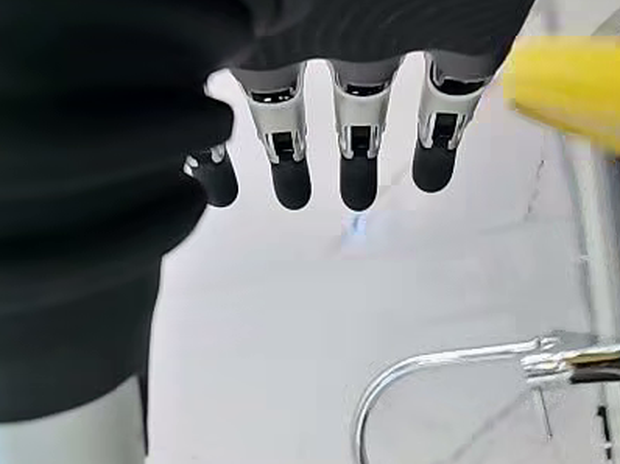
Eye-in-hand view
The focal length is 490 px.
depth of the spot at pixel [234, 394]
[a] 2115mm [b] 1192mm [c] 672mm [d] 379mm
[c] 672mm

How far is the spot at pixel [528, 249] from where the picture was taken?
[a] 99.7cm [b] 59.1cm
[b] 59.1cm

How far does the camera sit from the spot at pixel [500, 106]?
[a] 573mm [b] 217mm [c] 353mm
[a] 573mm

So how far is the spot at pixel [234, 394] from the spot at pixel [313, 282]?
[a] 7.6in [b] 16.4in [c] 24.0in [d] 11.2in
[a] 7.6in

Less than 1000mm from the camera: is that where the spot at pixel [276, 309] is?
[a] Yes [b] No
[a] Yes

